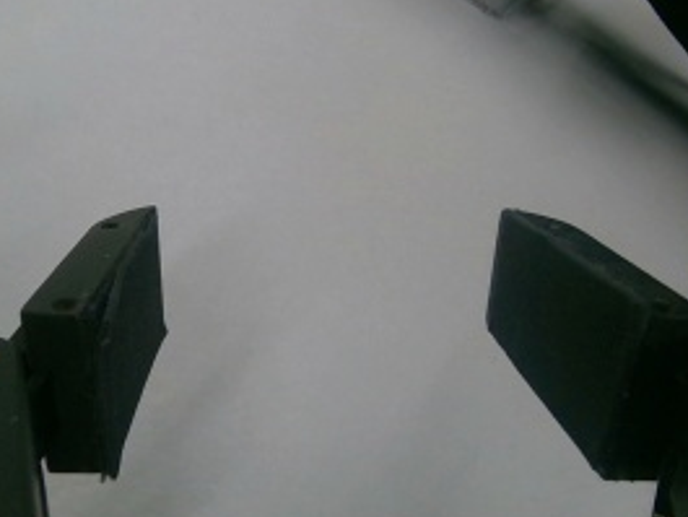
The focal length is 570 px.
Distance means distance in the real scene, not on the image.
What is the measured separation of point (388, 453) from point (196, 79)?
0.507 ft

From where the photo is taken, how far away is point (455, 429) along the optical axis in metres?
0.187

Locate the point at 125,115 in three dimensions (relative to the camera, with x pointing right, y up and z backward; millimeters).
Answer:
(-79, 51, -193)

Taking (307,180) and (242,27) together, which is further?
(242,27)

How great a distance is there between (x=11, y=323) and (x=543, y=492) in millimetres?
168

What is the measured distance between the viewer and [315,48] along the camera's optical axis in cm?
26.0

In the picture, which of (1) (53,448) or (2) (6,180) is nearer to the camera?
(1) (53,448)

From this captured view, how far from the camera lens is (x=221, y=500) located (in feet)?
0.473

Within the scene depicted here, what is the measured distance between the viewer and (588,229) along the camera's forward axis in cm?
27.3

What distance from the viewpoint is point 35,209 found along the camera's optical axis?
0.527 ft

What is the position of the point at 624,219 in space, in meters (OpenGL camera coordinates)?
(0.134, 0.019, -0.290)

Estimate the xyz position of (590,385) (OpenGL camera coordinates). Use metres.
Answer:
(0.035, -0.018, -0.087)

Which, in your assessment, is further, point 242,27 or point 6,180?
point 242,27

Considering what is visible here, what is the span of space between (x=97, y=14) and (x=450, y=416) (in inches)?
7.93

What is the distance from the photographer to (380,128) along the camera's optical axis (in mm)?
249

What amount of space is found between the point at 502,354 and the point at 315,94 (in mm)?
129

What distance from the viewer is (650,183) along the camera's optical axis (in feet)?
1.043

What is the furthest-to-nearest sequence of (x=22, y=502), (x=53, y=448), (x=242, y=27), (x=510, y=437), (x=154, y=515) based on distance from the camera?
(x=242, y=27), (x=510, y=437), (x=154, y=515), (x=53, y=448), (x=22, y=502)

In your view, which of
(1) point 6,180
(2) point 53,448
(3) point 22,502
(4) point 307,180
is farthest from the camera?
(4) point 307,180

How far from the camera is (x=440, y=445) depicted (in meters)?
0.181

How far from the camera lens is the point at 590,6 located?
407 millimetres

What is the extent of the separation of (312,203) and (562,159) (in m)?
0.149
